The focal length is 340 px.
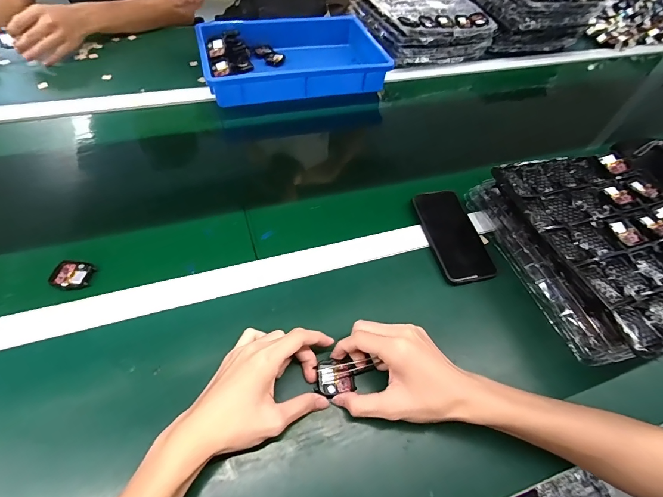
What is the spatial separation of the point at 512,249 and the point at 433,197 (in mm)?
137

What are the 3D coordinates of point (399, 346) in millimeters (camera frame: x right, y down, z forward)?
(68, 98, 340)

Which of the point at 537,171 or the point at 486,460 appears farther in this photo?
the point at 537,171

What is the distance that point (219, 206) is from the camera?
1492 millimetres

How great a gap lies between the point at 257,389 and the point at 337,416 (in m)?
0.103

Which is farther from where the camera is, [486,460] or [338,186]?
[338,186]

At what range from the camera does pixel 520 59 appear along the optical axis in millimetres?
923

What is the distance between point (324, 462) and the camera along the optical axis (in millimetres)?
346

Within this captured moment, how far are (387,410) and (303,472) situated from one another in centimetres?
10.4

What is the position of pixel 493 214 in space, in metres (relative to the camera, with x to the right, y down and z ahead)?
(0.245, -0.051, 0.515)

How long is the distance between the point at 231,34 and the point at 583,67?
1.120 metres

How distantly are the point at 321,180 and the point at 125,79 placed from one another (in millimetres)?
816

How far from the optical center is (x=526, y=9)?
80.3cm

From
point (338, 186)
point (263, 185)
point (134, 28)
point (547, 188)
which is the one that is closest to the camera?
point (547, 188)

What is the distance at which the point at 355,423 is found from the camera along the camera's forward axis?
365mm

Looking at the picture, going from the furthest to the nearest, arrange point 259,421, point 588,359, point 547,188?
point 547,188, point 588,359, point 259,421

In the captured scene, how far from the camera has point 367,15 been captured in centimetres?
83.7

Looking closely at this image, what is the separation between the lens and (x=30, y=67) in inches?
27.66

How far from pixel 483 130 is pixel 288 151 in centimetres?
69.5

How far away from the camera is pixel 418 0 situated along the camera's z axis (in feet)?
2.833

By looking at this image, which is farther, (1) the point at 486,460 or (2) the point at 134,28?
(2) the point at 134,28

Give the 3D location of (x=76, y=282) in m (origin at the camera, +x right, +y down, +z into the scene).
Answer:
(-0.320, 0.042, 0.426)

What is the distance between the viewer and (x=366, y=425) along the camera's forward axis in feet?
1.200
